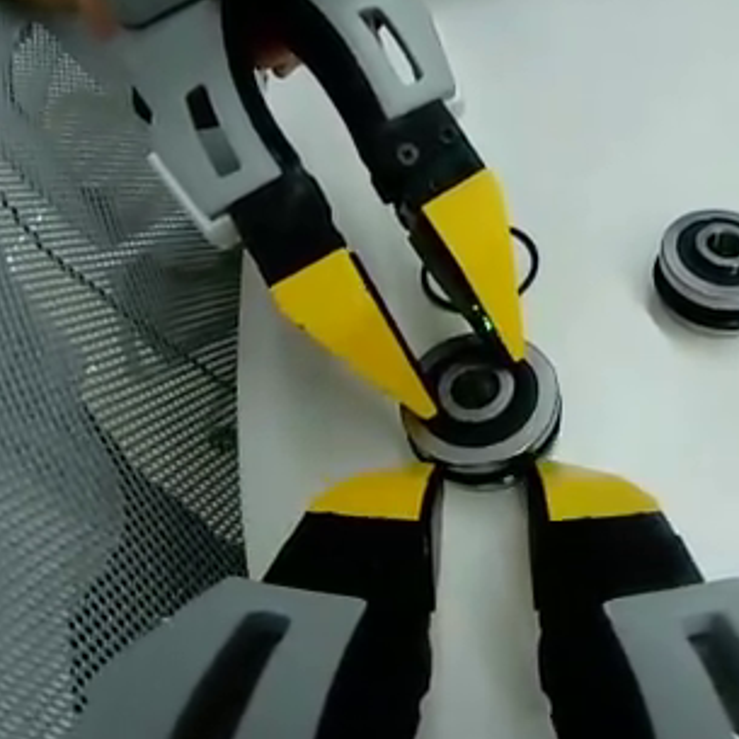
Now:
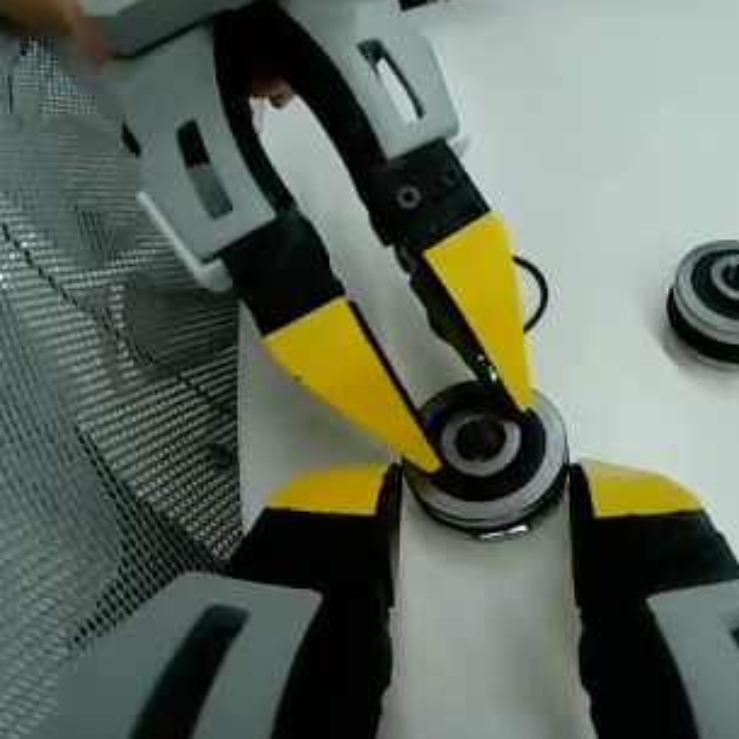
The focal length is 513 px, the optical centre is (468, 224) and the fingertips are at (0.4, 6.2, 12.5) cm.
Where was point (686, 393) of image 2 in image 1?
[670, 357]
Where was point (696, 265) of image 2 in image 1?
[682, 233]
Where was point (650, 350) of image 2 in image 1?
[637, 313]
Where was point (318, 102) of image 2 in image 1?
[321, 66]
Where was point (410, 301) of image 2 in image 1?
[409, 255]
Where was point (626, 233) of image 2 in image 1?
[616, 203]
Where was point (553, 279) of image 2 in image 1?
[544, 247]
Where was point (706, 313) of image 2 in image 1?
[691, 279]
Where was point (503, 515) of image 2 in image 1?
[497, 461]
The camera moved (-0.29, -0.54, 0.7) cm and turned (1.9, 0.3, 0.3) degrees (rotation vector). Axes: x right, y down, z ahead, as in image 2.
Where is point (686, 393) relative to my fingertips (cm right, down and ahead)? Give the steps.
In image 1: (670, 357)
Lens distortion: too large to triangulate
Depth ≈ 13.5 cm
Right of the camera ≈ 6.4 cm
Down from the camera ≈ 5.0 cm
From the fingertips = (right, down, depth) − fingertips = (6.4, 5.0, 13.5) − (0.4, 6.2, 12.5) = (6.0, -1.2, 1.0) cm
Would the fingertips close on that exact spot? no
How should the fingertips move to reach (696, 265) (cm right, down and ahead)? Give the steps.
In image 1: (682, 233)
Lens distortion: too large to triangulate
Depth ≈ 15.1 cm
Right of the camera ≈ 7.2 cm
Down from the camera ≈ 1.3 cm
From the fingertips = (right, down, depth) − fingertips = (7.2, 1.3, 15.1) − (0.4, 6.2, 12.5) = (6.8, -4.9, 2.6) cm
Would the fingertips close on that exact spot? no
